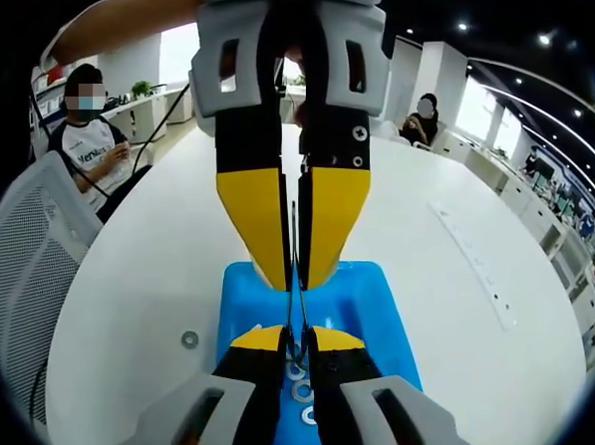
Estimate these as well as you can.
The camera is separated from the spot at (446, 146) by 108.6 inches.
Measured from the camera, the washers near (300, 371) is 5.2 inches away.
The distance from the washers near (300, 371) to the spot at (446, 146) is 153.2 inches.
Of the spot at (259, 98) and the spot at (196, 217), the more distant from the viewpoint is the spot at (196, 217).
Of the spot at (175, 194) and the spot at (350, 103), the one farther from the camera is the spot at (175, 194).
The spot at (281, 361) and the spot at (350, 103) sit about 4.2 inches from each other.
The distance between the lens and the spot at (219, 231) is 9.7 inches.
